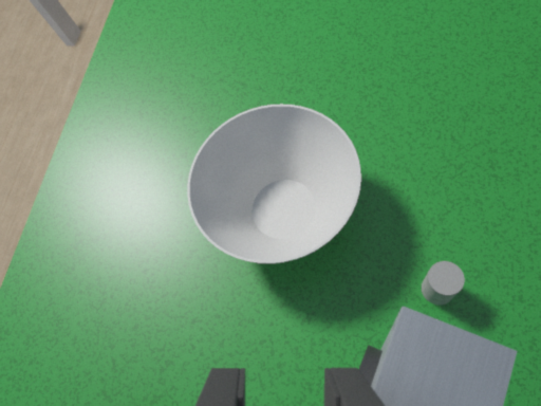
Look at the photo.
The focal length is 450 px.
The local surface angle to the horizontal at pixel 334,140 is 67 degrees.
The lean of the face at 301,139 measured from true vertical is 31 degrees.
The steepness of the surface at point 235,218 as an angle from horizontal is 53 degrees.
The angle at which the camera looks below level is 65 degrees.
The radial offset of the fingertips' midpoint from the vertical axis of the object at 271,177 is 17.1 centimetres.
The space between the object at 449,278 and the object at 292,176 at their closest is 7.5 centimetres.
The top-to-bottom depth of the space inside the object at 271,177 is 6.7 centimetres.
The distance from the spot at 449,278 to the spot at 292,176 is 17.3 centimetres.
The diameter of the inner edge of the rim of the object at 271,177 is 14.2 centimetres.
